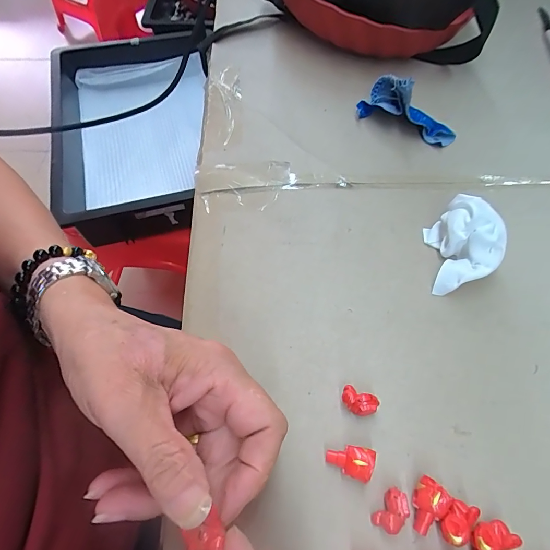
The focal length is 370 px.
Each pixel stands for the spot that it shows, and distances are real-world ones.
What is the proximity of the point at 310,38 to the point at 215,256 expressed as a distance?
1.003 feet

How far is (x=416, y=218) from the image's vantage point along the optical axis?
29.0 centimetres

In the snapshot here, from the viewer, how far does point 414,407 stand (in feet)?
0.717

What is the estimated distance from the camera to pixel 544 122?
1.483 ft

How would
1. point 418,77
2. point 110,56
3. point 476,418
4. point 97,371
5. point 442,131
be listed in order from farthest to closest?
point 110,56 > point 418,77 > point 442,131 > point 476,418 > point 97,371

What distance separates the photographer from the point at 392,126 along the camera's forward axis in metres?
0.347

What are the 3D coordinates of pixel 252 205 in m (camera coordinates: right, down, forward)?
(-0.019, -0.057, 0.302)

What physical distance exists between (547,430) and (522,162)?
399mm

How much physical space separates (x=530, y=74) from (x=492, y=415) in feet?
1.298

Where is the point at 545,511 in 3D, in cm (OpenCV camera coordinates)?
(14.4, 12.6, 19.6)

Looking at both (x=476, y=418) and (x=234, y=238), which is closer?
(x=476, y=418)

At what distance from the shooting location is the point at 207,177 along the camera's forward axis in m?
0.320

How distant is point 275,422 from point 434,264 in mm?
169

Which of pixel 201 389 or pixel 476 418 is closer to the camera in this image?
pixel 201 389

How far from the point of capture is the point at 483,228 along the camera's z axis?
24.5 centimetres

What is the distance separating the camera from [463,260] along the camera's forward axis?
0.256 meters

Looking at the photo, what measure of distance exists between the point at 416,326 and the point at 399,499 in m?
0.101

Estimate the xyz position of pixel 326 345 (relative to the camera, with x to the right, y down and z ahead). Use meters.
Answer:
(0.033, 0.046, 0.237)

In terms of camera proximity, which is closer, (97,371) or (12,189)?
(97,371)

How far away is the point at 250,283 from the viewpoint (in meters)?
0.266

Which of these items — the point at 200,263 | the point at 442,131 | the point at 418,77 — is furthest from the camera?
the point at 418,77

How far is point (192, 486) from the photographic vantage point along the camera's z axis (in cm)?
14.7

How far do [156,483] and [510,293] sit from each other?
0.821ft
